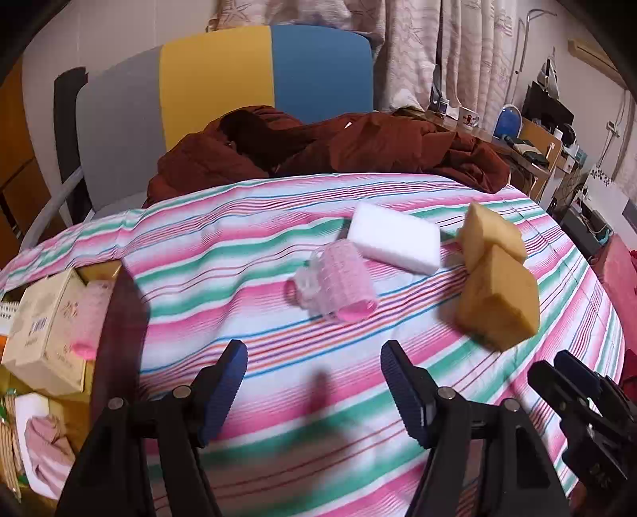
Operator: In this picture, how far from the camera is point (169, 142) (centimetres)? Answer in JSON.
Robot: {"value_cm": 60.7}
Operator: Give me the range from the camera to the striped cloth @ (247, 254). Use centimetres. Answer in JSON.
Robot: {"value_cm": 22.9}
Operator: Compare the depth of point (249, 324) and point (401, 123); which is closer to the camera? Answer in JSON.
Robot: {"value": "point (249, 324)"}
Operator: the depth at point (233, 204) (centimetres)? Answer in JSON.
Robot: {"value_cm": 27.3}
